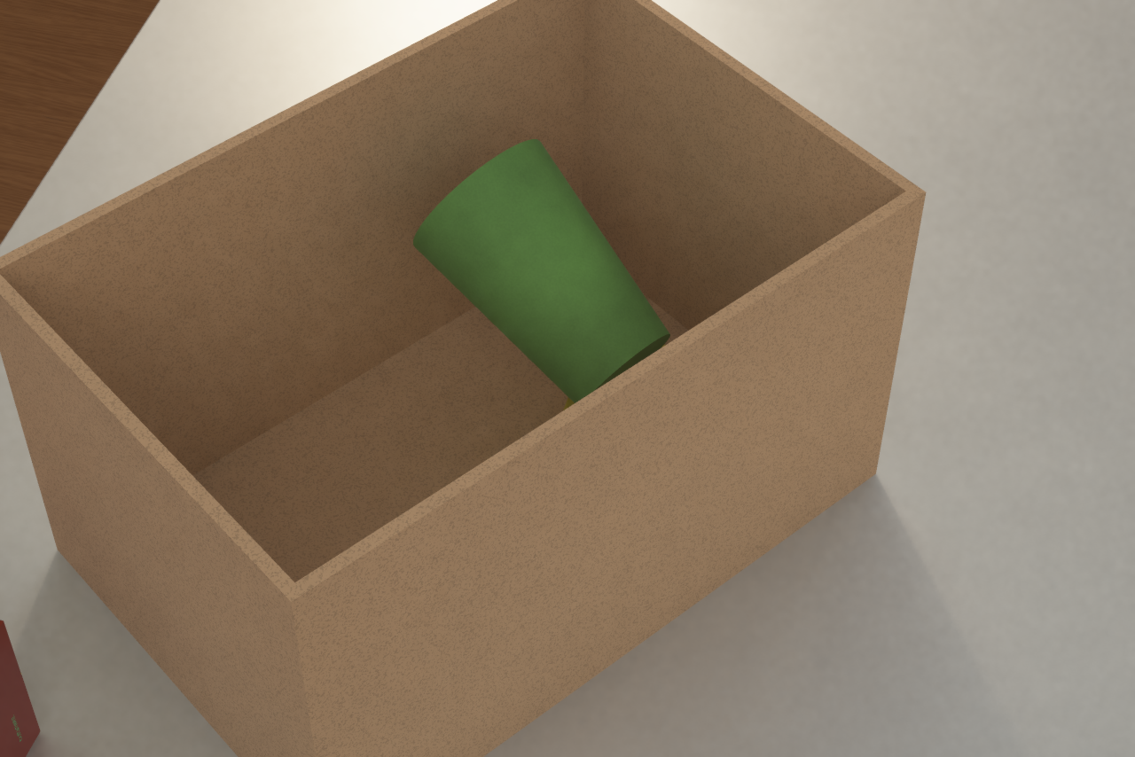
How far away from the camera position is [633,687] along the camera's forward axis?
852 mm

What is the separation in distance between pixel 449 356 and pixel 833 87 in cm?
28.1

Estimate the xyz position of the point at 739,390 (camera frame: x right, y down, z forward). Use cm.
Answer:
(6.5, 0.5, 79.5)

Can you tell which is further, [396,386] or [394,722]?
[396,386]

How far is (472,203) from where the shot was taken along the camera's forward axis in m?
0.843

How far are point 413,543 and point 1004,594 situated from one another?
302mm

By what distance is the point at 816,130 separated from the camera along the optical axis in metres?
0.830

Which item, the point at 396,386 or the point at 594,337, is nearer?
the point at 594,337

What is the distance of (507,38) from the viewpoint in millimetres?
894

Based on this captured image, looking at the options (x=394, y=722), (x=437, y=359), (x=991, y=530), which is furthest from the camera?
(x=437, y=359)

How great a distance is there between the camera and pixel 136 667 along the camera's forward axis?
858 millimetres

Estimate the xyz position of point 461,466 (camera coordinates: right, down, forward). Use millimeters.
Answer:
(-47, 39, 927)

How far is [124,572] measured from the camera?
0.825 meters

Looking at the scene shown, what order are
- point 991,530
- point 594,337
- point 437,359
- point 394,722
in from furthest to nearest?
point 437,359
point 991,530
point 594,337
point 394,722

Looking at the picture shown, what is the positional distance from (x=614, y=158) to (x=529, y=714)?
270 millimetres

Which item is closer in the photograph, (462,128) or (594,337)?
(594,337)

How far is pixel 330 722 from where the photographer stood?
0.733 metres

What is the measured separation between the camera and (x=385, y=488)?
91.8 centimetres

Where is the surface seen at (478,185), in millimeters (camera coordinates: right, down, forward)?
(-36, -78, 843)

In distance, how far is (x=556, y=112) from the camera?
94.8 cm

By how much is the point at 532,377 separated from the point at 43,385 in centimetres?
25.7

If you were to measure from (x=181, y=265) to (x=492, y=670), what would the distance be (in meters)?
0.207

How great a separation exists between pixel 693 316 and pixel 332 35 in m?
0.294
